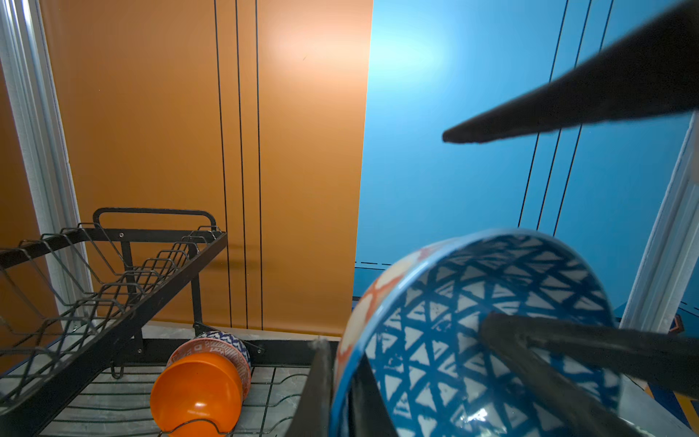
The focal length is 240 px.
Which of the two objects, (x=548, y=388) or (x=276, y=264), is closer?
(x=548, y=388)

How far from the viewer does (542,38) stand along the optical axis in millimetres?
420

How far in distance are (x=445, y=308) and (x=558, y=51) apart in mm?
537

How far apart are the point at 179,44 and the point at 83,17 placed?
17.7 centimetres

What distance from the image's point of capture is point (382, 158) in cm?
47.4

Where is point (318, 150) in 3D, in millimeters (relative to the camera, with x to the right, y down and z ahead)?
(-45, -115, 476)

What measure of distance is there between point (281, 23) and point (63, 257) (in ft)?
2.077

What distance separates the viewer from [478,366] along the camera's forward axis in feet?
0.414

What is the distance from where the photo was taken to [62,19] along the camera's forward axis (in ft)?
1.451

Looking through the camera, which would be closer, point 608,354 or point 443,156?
point 608,354

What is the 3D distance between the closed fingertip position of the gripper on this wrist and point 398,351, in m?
0.039

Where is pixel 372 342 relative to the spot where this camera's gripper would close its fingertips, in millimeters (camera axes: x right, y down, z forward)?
(16, 5, 19)

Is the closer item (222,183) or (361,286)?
(222,183)

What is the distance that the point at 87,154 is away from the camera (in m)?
0.496

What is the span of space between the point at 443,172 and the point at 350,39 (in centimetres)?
28.4

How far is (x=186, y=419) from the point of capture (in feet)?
1.064

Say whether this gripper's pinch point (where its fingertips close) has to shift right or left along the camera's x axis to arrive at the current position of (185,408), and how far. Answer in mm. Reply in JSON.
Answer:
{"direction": "left", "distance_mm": 207}

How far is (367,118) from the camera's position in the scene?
1.509 feet

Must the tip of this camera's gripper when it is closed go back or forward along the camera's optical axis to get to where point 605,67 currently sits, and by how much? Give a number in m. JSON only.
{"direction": "back", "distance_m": 0.050}

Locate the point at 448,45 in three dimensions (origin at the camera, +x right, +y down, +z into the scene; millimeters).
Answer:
(189, -277, 428)

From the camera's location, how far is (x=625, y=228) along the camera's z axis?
48.0cm

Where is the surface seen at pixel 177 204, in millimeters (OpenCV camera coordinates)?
(-342, -20, 512)

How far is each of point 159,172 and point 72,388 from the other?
45.7 centimetres

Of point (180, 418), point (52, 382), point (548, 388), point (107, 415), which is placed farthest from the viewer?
point (107, 415)

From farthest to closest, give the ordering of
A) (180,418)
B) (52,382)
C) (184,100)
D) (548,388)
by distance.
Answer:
(184,100) > (180,418) > (52,382) > (548,388)

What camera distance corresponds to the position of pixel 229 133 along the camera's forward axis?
476 mm

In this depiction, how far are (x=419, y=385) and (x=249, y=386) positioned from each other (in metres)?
0.324
